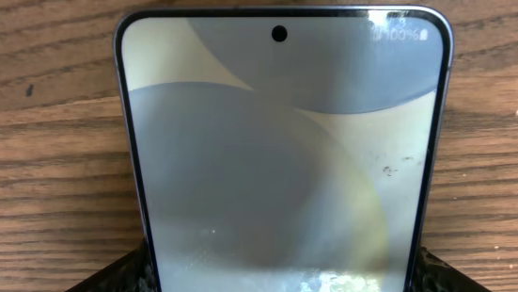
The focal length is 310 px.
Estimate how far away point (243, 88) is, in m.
0.070
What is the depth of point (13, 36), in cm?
7.5
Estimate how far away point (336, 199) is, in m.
0.079
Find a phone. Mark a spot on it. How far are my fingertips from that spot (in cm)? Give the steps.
Where the fingertips would meet: pixel (281, 263), depth ≈ 9.5 cm
Phone: pixel (285, 97), depth ≈ 7.0 cm
Ahead = object depth - fingertip depth = 7.0 - 9.5 = -2.5 cm
Right of the fingertips ≈ 0.1 cm
Down from the fingertips ≈ -4.7 cm
Distance = √(ahead² + right² + down²) = √((-2.5)² + 0.1² + (-4.7)²) = 5.3 cm
